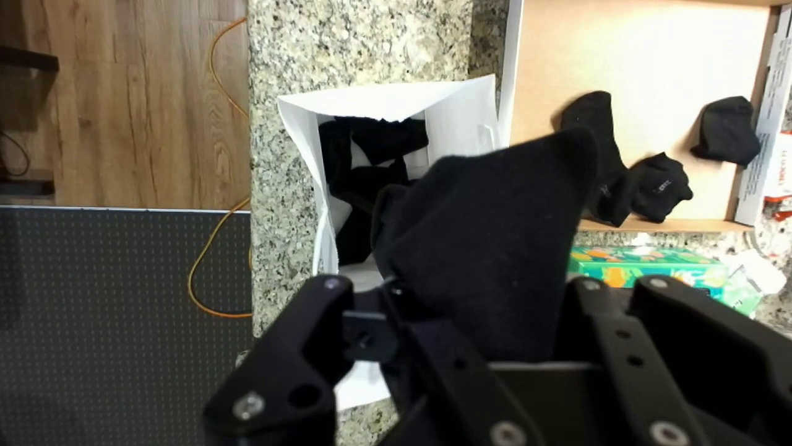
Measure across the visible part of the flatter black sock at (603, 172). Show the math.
Physical size ≈ 19.5 cm
Edges: (581, 96), (619, 225)
Apparent size = √((619 - 581)² + (225 - 96)²) = 134 px
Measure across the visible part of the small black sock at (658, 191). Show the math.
Physical size ≈ 9.1 cm
Edges: (647, 158), (667, 214)
Apparent size = √((667 - 647)² + (214 - 158)²) = 59 px
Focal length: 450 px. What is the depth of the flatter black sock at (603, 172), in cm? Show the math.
Depth = focal length × physical size / apparent size = 450 × 19.5 / 134 = 65.5 cm
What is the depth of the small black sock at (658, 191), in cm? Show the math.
Depth = focal length × physical size / apparent size = 450 × 9.1 / 59 = 69.4 cm
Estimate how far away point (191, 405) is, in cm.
156.6
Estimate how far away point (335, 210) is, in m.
0.616
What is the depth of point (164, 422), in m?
1.568
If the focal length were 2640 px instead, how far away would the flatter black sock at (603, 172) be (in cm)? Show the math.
Depth = focal length × physical size / apparent size = 2640 × 19.5 / 134 = 384.2 cm
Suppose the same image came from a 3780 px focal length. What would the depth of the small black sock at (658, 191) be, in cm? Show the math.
Depth = focal length × physical size / apparent size = 3780 × 9.1 / 59 = 583.0 cm
